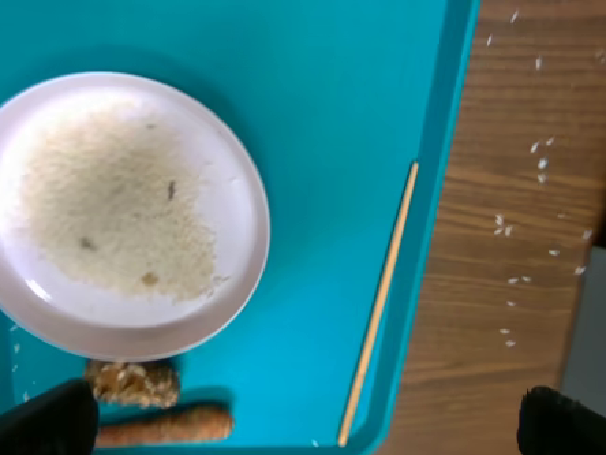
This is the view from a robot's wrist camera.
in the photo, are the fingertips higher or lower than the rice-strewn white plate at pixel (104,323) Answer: Lower.
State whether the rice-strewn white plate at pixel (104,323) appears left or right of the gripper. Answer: Left.
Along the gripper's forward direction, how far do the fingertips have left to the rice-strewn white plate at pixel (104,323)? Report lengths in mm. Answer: Roughly 183 mm.
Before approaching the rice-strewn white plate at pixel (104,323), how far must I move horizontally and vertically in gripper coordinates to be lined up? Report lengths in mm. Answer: Left 143 mm, down 112 mm.
